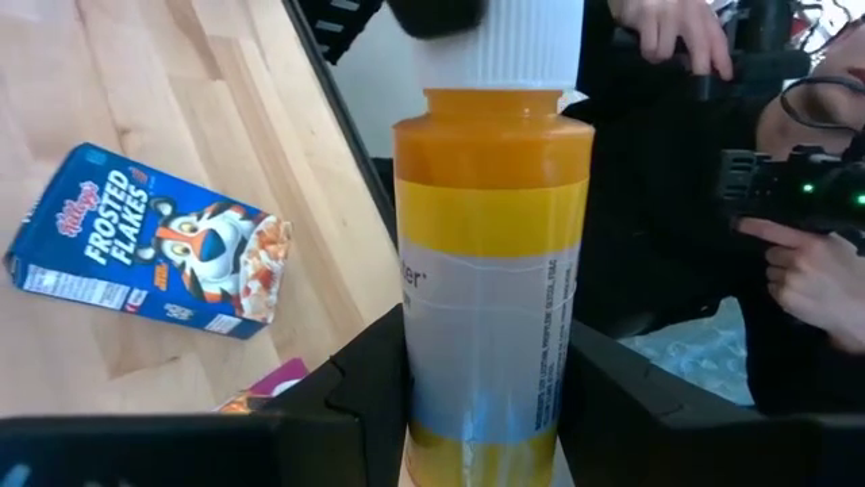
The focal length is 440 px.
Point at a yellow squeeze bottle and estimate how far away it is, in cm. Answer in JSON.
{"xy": [489, 244], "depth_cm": 6.6}
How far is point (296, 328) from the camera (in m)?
0.31
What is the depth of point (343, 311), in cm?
34.3
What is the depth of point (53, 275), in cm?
20.7
